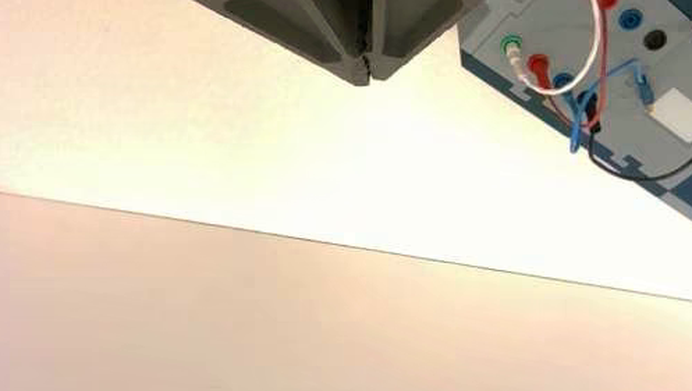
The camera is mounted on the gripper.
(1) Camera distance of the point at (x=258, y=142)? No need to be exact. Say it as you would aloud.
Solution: Twenty-one inches
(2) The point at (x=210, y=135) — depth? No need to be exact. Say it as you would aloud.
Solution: Twenty-one inches
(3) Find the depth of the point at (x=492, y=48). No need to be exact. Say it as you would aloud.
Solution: Fourteen inches
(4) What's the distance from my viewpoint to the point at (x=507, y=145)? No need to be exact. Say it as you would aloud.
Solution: Twenty inches
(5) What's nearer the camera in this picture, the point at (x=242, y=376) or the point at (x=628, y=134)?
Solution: The point at (x=628, y=134)
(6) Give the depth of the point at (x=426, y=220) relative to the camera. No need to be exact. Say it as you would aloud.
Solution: Twenty-three inches
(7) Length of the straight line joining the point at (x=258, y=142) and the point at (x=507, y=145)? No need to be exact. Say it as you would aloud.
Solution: Nine inches
